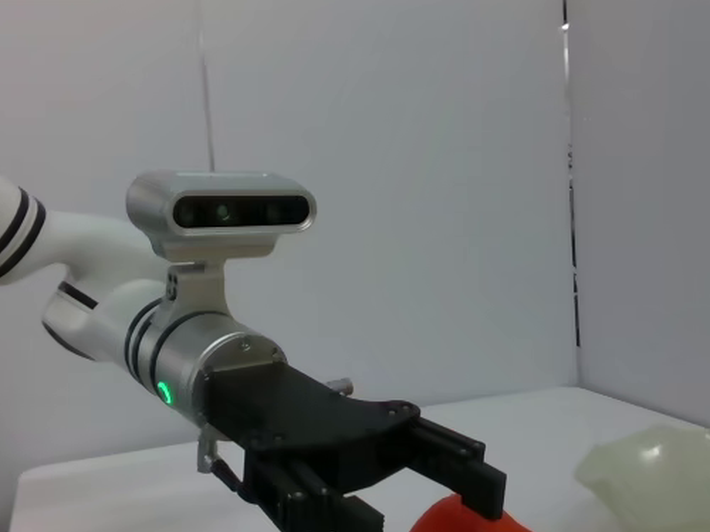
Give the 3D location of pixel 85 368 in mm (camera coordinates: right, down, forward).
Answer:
(-256, 98, 828)

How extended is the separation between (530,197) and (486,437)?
0.295m

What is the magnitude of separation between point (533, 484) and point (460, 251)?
336 millimetres

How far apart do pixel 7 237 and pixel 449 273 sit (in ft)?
1.720

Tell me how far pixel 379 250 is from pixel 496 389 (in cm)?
21.2

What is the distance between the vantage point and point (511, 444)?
30.63 inches

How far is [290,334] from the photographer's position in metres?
0.902

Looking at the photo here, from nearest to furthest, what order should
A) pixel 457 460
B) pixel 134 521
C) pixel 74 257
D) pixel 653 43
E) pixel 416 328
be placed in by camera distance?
pixel 457 460 < pixel 74 257 < pixel 134 521 < pixel 653 43 < pixel 416 328

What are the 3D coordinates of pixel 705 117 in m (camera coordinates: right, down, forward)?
(0.309, -0.131, 0.758)

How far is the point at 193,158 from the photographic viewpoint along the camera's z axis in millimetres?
849

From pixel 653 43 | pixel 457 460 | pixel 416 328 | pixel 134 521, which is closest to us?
pixel 457 460

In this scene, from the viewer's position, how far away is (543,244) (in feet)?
3.191

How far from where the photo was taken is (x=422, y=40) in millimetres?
909

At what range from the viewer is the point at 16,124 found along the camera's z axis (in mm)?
803

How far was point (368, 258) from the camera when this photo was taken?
91.6 cm

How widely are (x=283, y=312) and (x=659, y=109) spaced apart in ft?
1.383

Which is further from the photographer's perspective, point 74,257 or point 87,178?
point 87,178

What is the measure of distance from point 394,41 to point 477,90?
0.107 meters

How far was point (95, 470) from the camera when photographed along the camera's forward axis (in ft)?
2.571

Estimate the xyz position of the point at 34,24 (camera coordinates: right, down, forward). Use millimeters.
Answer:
(-292, -221, 801)

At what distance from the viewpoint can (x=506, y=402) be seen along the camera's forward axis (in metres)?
0.944

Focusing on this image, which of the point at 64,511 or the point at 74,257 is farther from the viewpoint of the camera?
the point at 64,511

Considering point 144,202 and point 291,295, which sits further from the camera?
point 291,295
